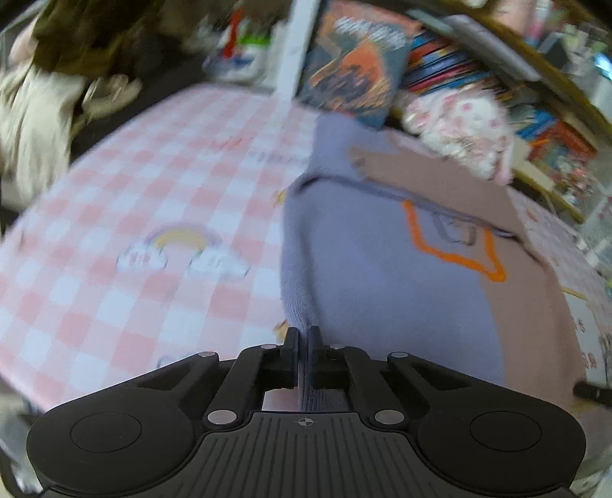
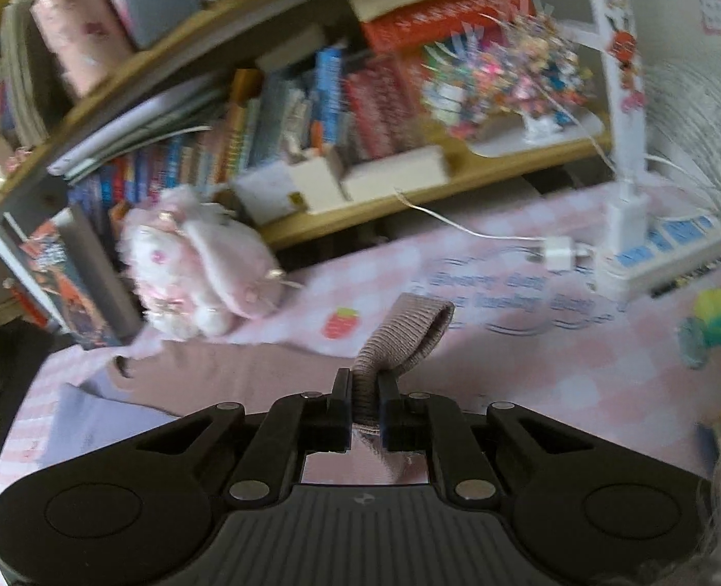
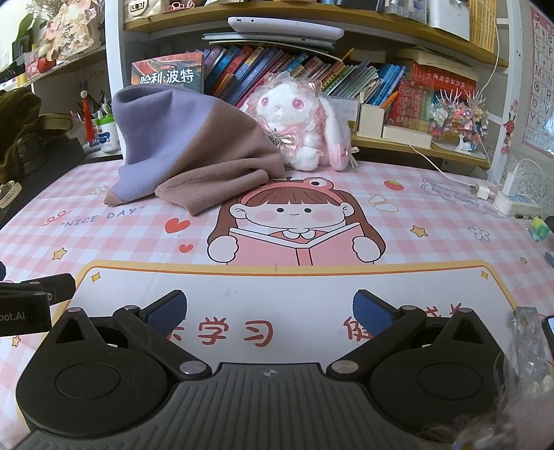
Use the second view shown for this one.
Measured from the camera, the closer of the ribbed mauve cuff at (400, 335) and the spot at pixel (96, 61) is the ribbed mauve cuff at (400, 335).
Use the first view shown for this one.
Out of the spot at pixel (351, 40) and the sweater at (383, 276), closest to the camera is the sweater at (383, 276).
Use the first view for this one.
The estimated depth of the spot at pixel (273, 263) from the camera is 22 centimetres.
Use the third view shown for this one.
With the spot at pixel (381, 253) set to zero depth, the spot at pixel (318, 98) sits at 13 centimetres.
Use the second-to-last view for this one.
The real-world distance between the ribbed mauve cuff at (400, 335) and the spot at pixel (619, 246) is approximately 23 centimetres.
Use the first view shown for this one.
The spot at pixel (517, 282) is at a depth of 28 centimetres.
